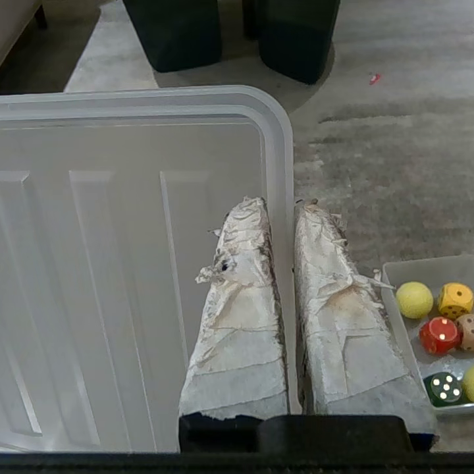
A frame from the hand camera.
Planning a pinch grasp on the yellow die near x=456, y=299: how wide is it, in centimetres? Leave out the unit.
6.0
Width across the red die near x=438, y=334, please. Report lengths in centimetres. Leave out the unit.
6.6
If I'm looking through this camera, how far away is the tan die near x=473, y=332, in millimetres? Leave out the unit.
725
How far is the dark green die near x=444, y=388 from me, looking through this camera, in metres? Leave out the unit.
0.667
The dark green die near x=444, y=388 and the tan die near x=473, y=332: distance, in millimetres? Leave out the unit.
122
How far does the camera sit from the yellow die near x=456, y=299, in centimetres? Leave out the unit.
76.0
